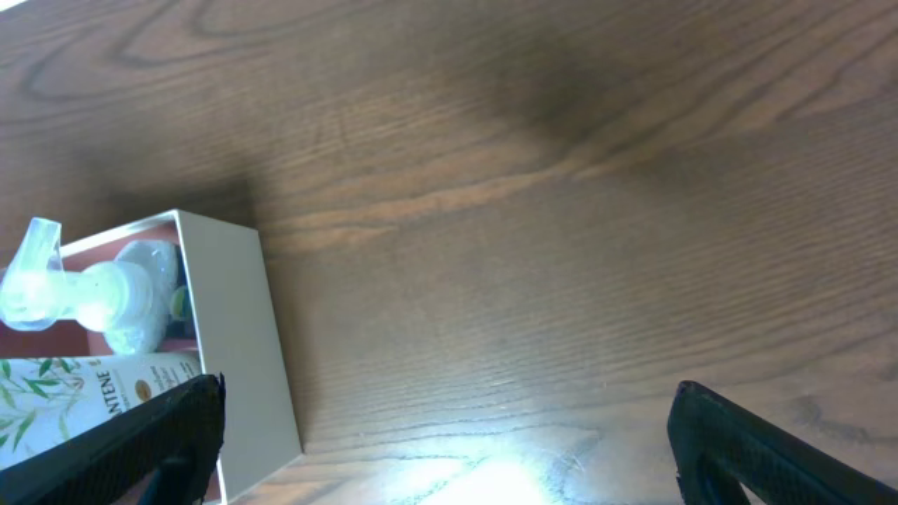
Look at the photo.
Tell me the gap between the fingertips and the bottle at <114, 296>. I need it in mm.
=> 252
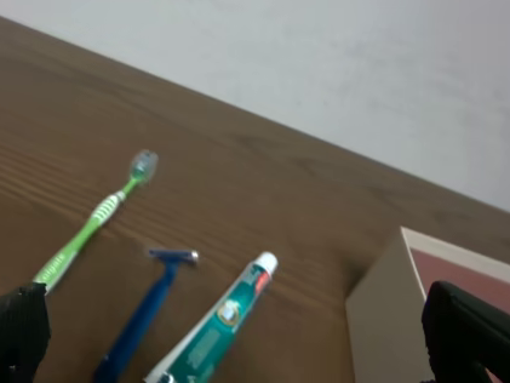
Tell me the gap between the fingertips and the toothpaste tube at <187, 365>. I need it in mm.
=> 173
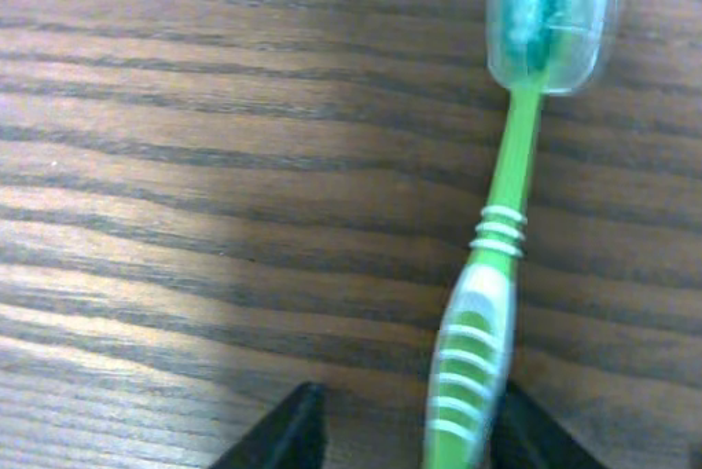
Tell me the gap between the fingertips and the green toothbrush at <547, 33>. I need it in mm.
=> 86
